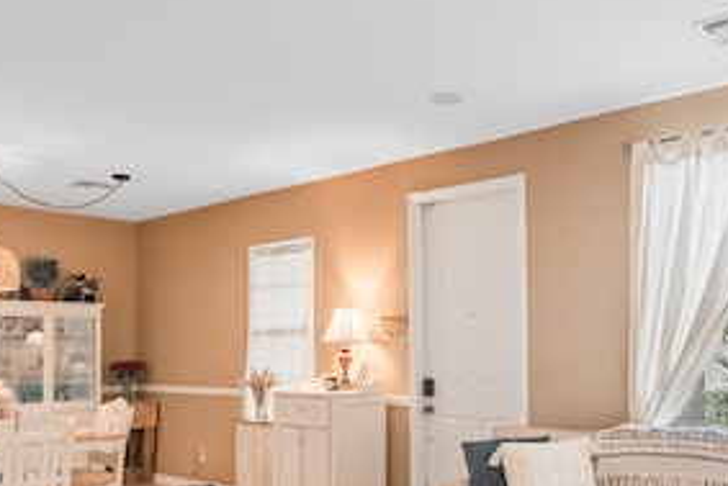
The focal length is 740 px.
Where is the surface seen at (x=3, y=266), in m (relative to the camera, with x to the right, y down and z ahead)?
(-2.36, 0.19, 5.30)

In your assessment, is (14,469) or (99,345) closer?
(14,469)

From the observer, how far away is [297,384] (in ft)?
20.5

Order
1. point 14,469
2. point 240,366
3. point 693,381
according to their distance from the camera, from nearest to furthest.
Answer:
point 693,381, point 14,469, point 240,366

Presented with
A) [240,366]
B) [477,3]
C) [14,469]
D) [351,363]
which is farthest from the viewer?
[240,366]

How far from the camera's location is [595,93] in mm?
4127

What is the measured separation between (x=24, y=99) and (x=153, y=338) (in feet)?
12.9

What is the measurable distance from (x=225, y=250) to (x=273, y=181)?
1146 mm

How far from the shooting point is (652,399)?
3.84 metres

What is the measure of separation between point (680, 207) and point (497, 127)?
4.29 feet

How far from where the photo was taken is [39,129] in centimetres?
506

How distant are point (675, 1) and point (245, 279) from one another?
4706mm

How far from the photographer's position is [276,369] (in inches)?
256

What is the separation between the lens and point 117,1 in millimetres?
3268

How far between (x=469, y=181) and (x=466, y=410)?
157 centimetres

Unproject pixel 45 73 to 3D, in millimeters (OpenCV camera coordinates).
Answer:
(-1566, -822, 4078)

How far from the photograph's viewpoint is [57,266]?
24.7 ft

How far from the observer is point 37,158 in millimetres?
5748

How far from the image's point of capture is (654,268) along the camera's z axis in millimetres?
3992

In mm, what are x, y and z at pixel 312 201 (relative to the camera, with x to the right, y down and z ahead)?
(-385, -309, 6294)

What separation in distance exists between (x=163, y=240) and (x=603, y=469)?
18.1ft

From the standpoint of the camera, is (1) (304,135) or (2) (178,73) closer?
(2) (178,73)

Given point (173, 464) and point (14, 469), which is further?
point (173, 464)
